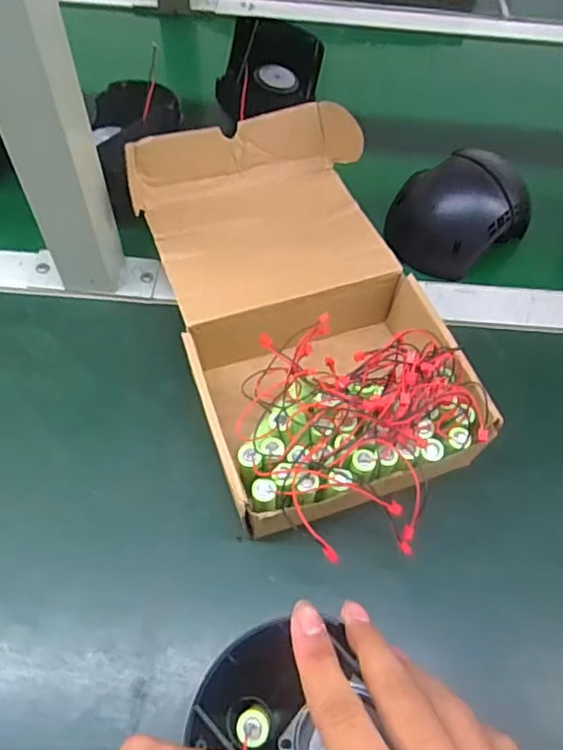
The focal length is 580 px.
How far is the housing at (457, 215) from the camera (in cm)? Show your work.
Opposite edges: (395, 254), (518, 172)
Real span ≈ 12.6 cm
Apparent span = √((518 - 395)² + (254 - 172)²) = 148 px
Depth = focal length · real span / apparent span = 580 · 12.6 / 148 = 49.4 cm
